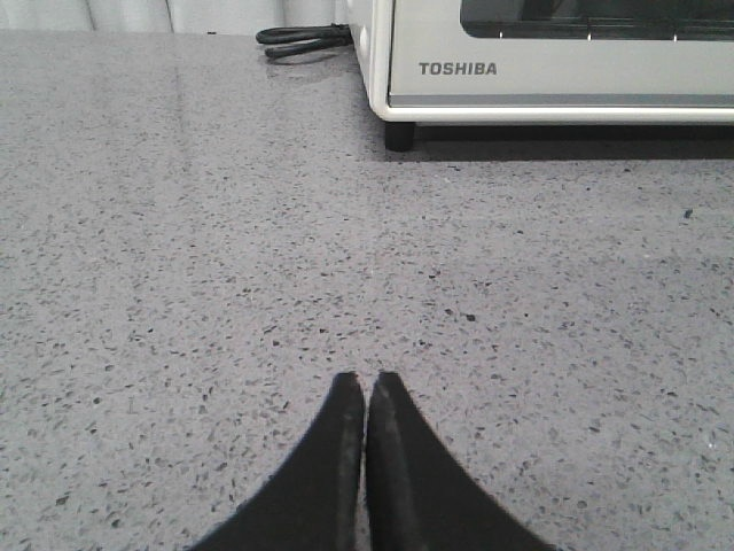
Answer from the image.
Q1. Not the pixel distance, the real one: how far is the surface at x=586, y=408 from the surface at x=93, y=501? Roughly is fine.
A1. Somewhere around 0.15 m.

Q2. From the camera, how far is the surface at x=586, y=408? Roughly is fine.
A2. I'd say 0.18 m.

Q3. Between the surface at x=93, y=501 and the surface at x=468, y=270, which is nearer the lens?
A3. It's the surface at x=93, y=501.

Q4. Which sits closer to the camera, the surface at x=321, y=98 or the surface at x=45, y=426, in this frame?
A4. That's the surface at x=45, y=426.

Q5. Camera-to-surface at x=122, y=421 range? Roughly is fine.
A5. I'd estimate 0.17 m.

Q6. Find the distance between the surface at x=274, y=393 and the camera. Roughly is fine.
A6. The surface at x=274, y=393 sits about 0.18 m away.

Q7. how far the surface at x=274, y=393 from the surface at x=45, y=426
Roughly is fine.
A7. My estimate is 0.07 m.

